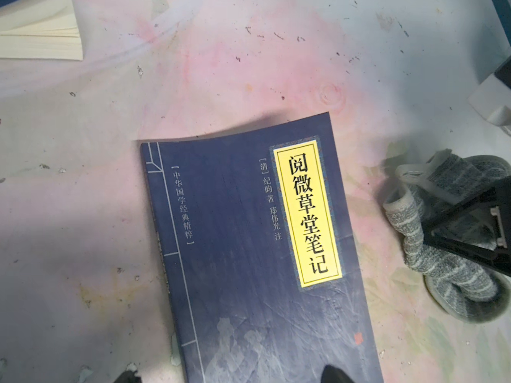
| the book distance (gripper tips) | 7.7 centimeters |
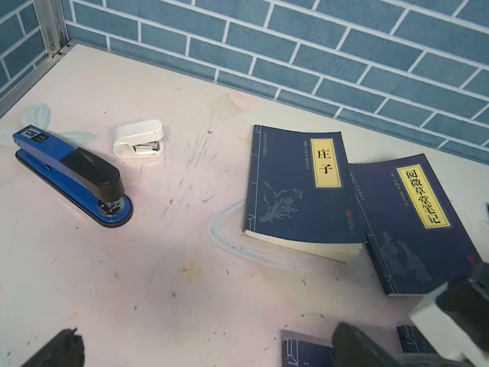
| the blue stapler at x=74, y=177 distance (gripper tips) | 22.5 centimeters |
